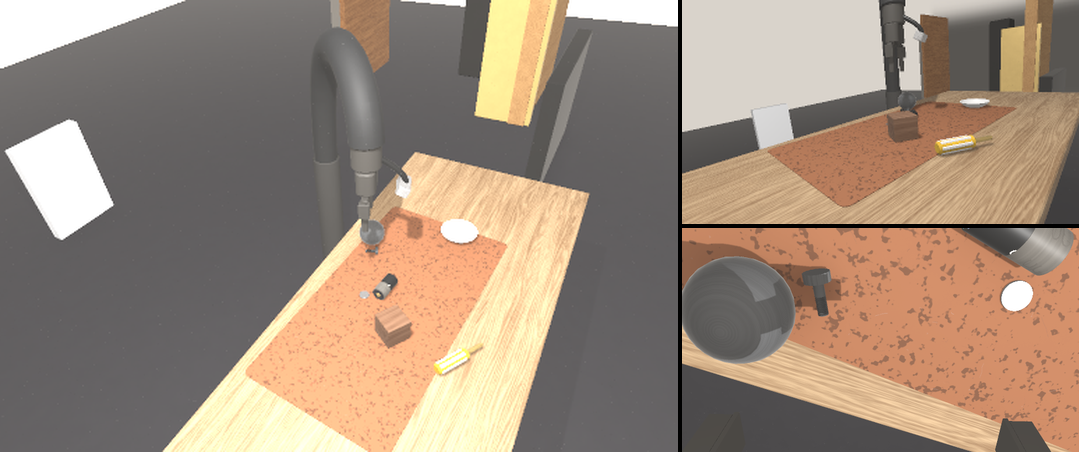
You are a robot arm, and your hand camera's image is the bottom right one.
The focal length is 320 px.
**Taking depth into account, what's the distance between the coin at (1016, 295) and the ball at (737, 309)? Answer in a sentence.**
I get 19.2 cm.

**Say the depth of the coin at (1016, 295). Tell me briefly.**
About 24.2 cm from the camera.

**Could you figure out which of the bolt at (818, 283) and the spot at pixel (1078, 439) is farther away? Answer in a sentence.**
The spot at pixel (1078, 439) is farther.

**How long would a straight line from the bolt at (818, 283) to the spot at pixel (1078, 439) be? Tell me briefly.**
Best guess: 28.2 cm.

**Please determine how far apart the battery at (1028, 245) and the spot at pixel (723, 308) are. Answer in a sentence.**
I get 17.9 cm.

